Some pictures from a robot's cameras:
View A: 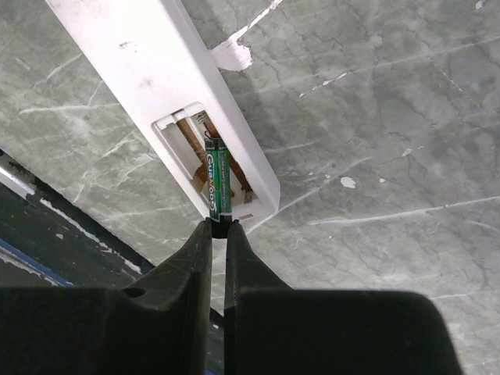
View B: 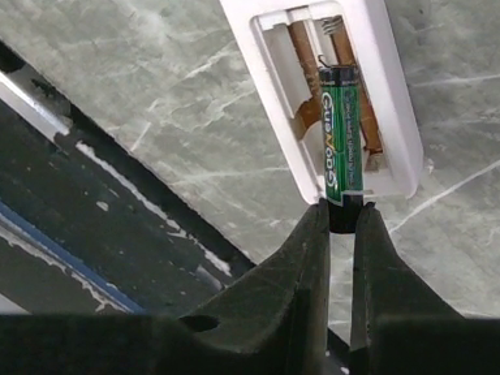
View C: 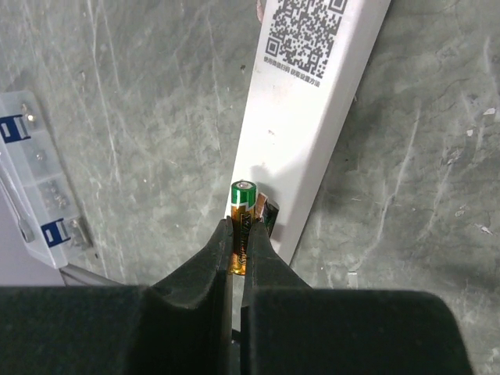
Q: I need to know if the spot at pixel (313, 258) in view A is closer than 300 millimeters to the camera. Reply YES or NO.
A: YES
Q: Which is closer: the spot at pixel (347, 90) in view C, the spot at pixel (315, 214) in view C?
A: The spot at pixel (347, 90) in view C
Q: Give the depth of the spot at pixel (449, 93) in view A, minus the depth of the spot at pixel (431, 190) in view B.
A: -47 millimeters
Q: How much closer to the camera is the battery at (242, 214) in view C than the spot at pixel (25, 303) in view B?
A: 161 millimeters
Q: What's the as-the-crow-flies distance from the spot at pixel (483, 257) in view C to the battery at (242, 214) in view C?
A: Approximately 88 millimeters
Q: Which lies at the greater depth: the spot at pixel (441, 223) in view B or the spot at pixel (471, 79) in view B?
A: The spot at pixel (441, 223) in view B
